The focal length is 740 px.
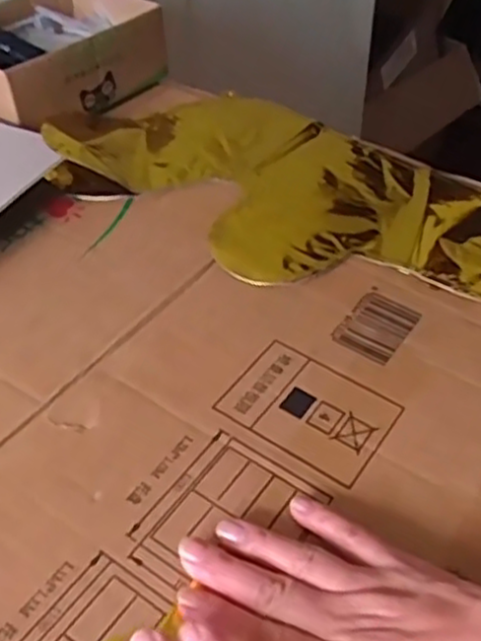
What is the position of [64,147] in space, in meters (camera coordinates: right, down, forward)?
(-0.136, -0.135, 0.579)

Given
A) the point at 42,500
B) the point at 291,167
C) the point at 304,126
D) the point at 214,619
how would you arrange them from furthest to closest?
the point at 304,126, the point at 291,167, the point at 42,500, the point at 214,619

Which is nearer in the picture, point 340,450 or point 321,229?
point 340,450

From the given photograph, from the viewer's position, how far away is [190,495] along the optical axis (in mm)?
389

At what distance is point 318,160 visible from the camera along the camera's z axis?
1.944 ft

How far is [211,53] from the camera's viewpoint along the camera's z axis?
1.475 meters

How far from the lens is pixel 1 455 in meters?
0.406

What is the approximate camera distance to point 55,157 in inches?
22.31

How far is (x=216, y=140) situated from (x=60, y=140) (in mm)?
129

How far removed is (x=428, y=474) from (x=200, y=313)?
176 millimetres

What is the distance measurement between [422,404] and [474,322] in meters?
0.083

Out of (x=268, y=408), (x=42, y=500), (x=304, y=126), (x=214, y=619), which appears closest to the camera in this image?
(x=214, y=619)

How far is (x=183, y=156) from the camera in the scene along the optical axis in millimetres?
613

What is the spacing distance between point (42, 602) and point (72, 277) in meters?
0.214

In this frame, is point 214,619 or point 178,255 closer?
point 214,619

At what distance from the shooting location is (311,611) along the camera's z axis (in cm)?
32.6

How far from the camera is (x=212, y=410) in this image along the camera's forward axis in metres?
0.427

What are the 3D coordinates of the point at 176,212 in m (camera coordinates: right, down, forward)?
(-0.048, -0.082, 0.563)

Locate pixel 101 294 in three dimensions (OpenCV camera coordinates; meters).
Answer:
(-0.090, -0.017, 0.486)

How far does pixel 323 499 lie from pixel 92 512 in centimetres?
11.7

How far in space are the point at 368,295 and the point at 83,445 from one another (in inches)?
8.25

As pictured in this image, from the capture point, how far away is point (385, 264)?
1.698ft

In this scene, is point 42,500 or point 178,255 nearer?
point 42,500
